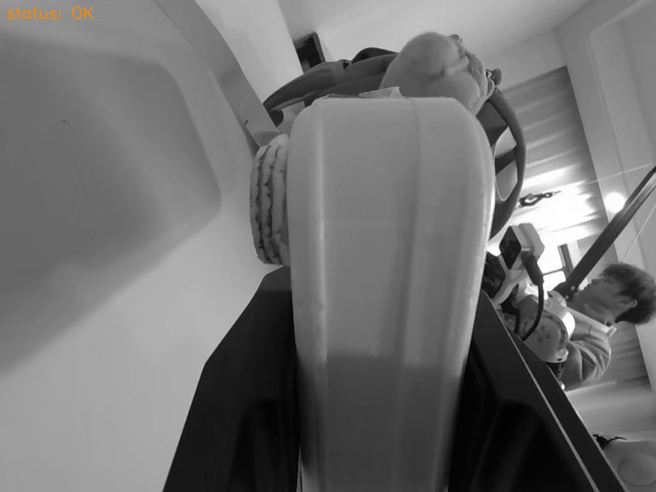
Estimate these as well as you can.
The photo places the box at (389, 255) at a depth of 2.3 inches.
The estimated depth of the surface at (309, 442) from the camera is 2.4 inches.
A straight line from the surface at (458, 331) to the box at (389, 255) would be 0.6 inches long.
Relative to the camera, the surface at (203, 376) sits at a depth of 2.2 inches.
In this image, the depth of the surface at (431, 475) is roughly 2.4 inches.
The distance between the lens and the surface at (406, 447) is 2.4 inches.
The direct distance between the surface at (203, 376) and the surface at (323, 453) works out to 0.9 inches.
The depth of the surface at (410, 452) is 2.4 inches.
